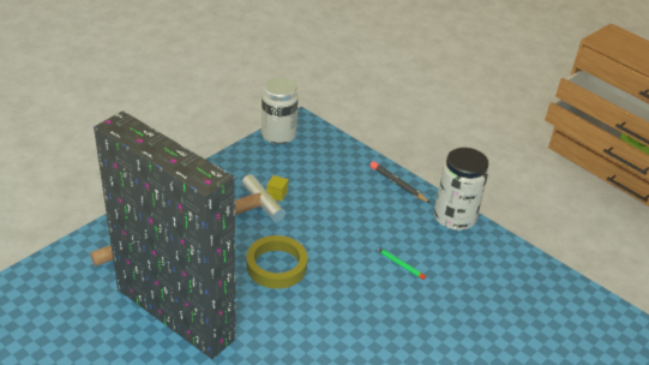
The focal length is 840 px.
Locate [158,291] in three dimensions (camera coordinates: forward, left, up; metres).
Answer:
(1.234, 0.247, -0.162)

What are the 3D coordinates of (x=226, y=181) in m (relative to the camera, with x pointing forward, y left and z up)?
(1.050, 0.124, 0.001)

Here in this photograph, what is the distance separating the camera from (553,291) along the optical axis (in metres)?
1.391

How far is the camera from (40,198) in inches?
102.11

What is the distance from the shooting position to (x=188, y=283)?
1.164m

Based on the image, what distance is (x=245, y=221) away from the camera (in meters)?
1.472

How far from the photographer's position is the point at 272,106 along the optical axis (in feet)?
5.212

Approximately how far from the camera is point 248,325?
50.75 inches

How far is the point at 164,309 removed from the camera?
1251 millimetres

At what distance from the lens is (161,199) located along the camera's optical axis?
110.0 centimetres

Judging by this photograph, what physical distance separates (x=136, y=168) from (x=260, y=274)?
0.327 metres

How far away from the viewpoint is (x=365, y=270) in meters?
1.398

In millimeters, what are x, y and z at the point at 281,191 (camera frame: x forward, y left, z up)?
(1504, 78, -16)
